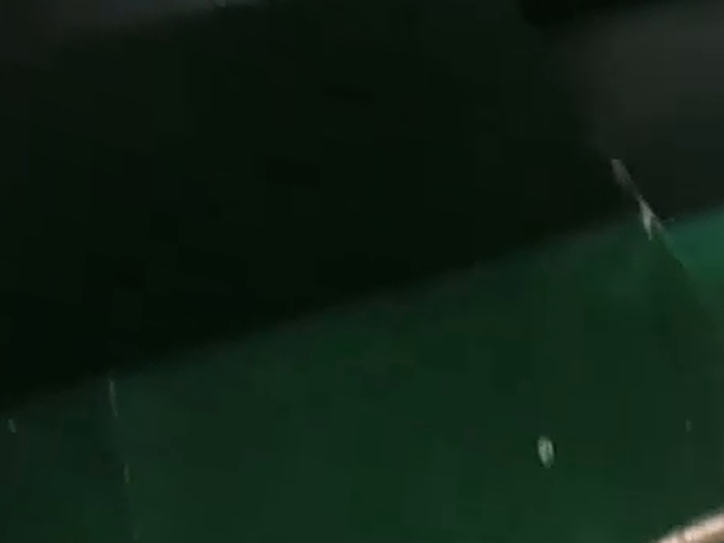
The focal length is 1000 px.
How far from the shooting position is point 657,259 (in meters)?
0.419

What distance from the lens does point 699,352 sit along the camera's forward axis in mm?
389

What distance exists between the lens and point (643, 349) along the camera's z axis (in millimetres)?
393

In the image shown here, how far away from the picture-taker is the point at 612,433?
375 millimetres

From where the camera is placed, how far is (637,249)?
0.424 metres
